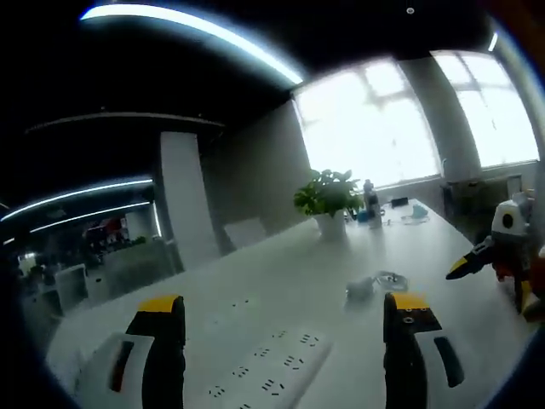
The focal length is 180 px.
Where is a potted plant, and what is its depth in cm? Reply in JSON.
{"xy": [324, 199], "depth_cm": 85.4}
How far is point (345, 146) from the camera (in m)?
2.152
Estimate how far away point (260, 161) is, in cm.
295.3
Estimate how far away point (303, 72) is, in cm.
199.3
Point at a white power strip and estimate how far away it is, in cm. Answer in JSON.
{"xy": [294, 365], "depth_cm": 16.2}
